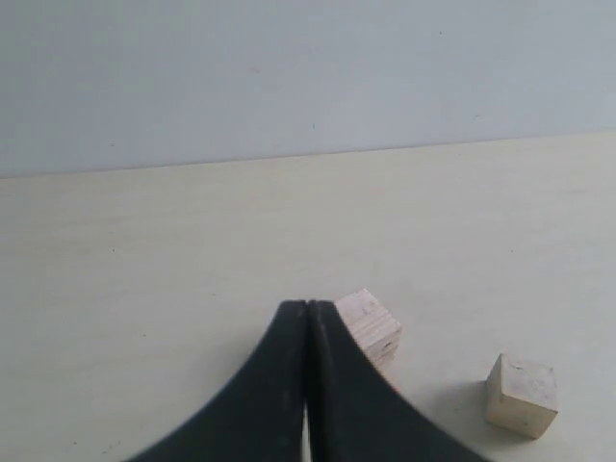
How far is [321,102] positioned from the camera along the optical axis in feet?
2.00

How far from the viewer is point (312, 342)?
0.10 metres

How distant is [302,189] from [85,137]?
264mm

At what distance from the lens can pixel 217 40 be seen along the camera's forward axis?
1.726 ft

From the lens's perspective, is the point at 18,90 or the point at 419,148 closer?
the point at 18,90

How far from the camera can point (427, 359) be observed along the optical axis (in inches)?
16.11

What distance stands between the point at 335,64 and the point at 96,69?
0.887ft

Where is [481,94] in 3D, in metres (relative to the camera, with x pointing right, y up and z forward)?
(0.245, 0.160, 0.664)

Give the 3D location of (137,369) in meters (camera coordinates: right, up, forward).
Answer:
(-0.135, -0.128, 0.383)

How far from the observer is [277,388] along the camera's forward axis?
7.7cm

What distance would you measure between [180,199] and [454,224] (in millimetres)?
324

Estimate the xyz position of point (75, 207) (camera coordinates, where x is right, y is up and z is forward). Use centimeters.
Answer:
(-25.8, 0.3, 53.6)

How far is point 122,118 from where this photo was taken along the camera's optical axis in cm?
55.8

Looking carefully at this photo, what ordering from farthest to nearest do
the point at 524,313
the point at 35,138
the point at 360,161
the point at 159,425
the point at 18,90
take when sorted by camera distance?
1. the point at 360,161
2. the point at 35,138
3. the point at 18,90
4. the point at 524,313
5. the point at 159,425

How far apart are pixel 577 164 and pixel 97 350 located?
0.66 meters

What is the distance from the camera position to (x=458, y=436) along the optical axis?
1.176 feet

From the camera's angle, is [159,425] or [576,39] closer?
[159,425]

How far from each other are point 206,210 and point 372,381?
48.4 centimetres

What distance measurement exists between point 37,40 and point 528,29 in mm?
575

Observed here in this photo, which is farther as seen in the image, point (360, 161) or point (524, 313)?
point (360, 161)

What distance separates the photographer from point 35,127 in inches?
21.24

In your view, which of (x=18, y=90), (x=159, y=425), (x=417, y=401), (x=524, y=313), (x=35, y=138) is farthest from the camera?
(x=35, y=138)

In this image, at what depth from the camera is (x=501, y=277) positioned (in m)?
0.49
